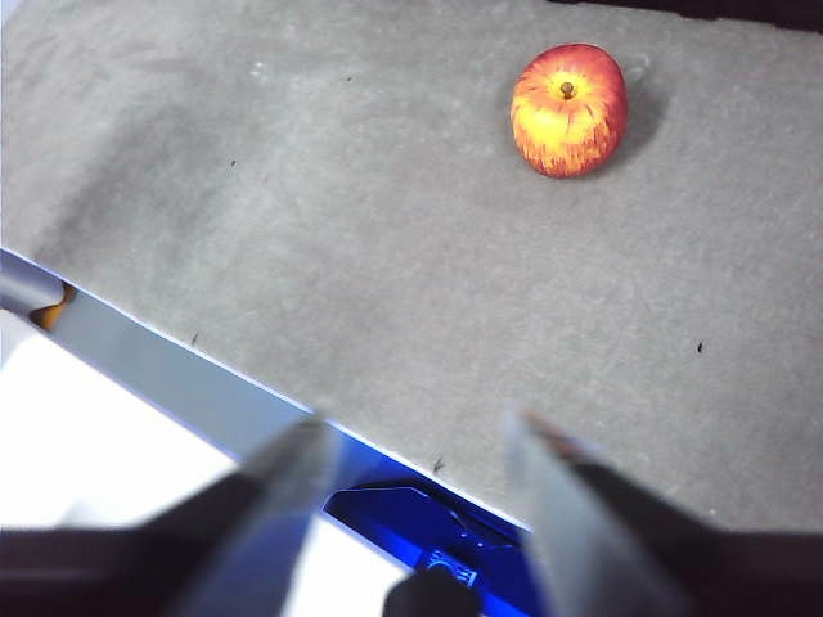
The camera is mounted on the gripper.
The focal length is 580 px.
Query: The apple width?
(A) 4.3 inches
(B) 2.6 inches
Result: B
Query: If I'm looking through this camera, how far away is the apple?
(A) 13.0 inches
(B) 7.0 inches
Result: A
